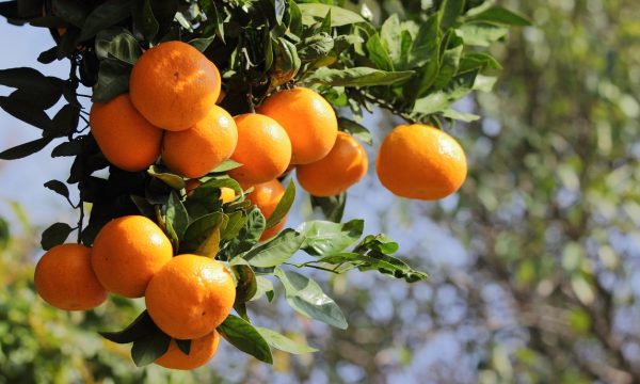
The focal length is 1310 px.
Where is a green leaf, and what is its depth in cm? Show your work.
Location: (357, 77)
Endpoints: (305, 79), (414, 73)
Apparent size = √((414 − 305)² + (79 − 73)²) = 109 px
Actual size ≈ 7.7 cm
Distance from the camera = focal length × actual size ÷ apparent size = 1310 × 7.7 ÷ 109 = 92.5 cm
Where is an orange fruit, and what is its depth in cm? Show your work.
Location: (420, 162)
Endpoints: (378, 155), (466, 171)
Apparent size = √((466 − 378)² + (171 − 155)²) = 89 px
Actual size ≈ 6.8 cm
Distance from the camera = focal length × actual size ÷ apparent size = 1310 × 6.8 ÷ 89 = 100.1 cm
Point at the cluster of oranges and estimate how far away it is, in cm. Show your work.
Location: (192, 154)
Endpoints: (35, 272), (442, 131)
Apparent size = √((442 − 35)² + (272 − 131)²) = 431 px
Actual size ≈ 27.7 cm
Distance from the camera = focal length × actual size ÷ apparent size = 1310 × 27.7 ÷ 431 = 84.2 cm
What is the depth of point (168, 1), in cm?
86.8
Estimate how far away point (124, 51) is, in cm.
84.5
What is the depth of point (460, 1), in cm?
106.3
